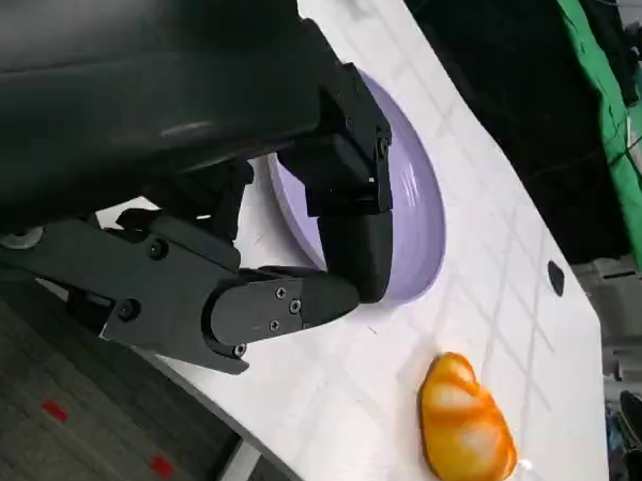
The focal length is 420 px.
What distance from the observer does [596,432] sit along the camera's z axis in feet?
1.987

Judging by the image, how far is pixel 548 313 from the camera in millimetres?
591

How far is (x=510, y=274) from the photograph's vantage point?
1.759 feet

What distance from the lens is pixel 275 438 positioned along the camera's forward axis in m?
0.241

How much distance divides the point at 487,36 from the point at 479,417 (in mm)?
761

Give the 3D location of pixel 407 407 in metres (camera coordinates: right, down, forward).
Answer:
(0.068, 0.132, 0.329)

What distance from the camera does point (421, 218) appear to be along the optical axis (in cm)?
39.3

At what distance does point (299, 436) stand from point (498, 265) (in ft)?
1.179

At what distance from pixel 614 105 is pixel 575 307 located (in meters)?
0.483

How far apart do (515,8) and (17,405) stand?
1168 millimetres

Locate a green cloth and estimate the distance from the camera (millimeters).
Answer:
(595, 80), 796 millimeters

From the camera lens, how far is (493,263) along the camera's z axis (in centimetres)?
50.7

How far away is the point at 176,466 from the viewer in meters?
0.909

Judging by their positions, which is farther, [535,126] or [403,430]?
[535,126]

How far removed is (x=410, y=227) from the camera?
384mm

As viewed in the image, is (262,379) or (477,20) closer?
(262,379)

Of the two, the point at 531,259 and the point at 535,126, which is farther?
the point at 535,126

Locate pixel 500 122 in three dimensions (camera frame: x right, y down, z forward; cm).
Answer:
(38.7, -25.7, 90.2)
